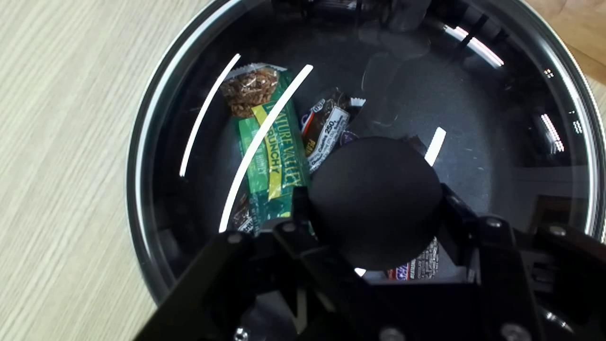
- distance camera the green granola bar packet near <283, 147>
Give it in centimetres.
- 22.6 centimetres
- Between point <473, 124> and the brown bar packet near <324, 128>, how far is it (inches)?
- 4.4 inches
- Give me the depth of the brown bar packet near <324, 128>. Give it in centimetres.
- 24.2 centimetres
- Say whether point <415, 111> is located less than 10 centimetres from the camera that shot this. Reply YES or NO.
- NO
